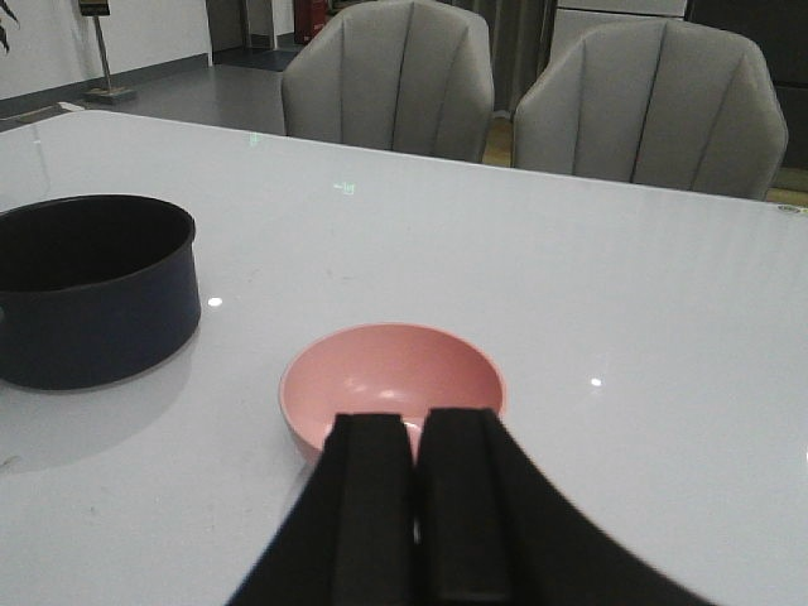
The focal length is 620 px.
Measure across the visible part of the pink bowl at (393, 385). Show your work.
True size ≈ 13.2 cm
Edge pixels: (279, 393), (504, 387)
Size in the image = √((504 - 279)² + (393 - 387)²) = 225 px
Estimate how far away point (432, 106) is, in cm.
135.0
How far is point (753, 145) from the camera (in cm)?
107.7
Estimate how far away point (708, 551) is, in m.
0.34
